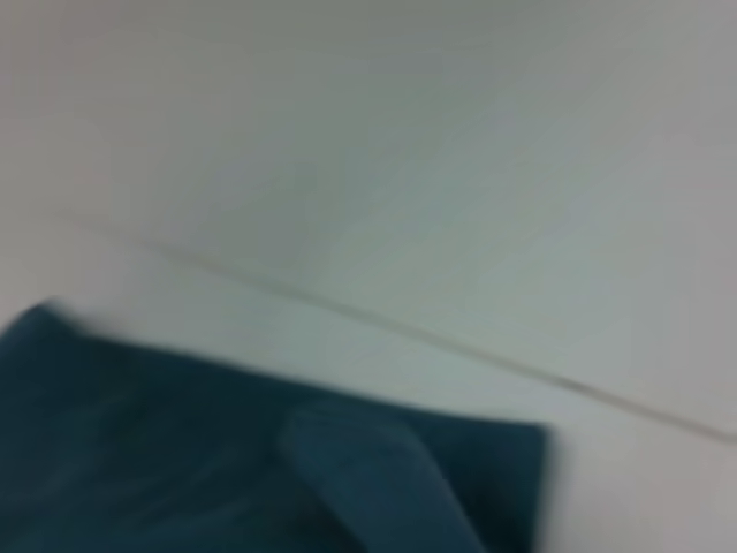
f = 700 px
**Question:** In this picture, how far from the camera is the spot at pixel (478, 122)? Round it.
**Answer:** 44 centimetres

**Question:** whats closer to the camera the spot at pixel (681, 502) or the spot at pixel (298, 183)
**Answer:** The spot at pixel (681, 502)

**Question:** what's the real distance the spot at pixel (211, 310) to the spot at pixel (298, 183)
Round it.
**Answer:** 10 centimetres

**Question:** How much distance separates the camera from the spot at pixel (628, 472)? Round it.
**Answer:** 28 centimetres

